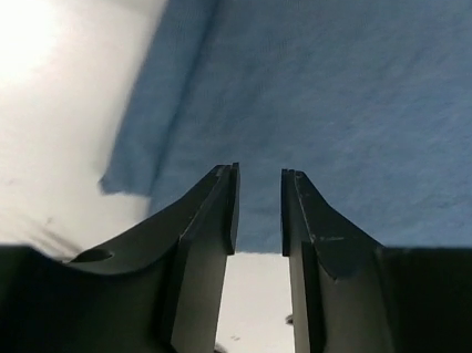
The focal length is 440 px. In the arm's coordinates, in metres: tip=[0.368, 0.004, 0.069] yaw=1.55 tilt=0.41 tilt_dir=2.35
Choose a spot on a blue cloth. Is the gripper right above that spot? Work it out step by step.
Blue cloth: pixel (399, 30)
Where the gripper would land: (225, 99)
Error right in the picture: about 0.079 m
Error up in the picture: about 0.026 m
Picture right, in the arm's axes = (cos(yaw), sin(yaw)) = (cos(1.55), sin(1.55)) = (0.021, 1.000)
Picture up, in the arm's axes = (-sin(yaw), cos(yaw)) = (-1.000, 0.021)
Move = error right * picture right + error up * picture up = 0.079 * (0.021, 1.000) + 0.026 * (-1.000, 0.021) = (-0.024, 0.080) m
New position = tip + move = (0.368, 0.004) + (-0.024, 0.080) = (0.344, 0.084) m
Length of the move = sqrt((-0.024)^2 + 0.080^2) = 0.084 m
Lined up (within 0.02 m)? 0.084 >= 0.02, so no
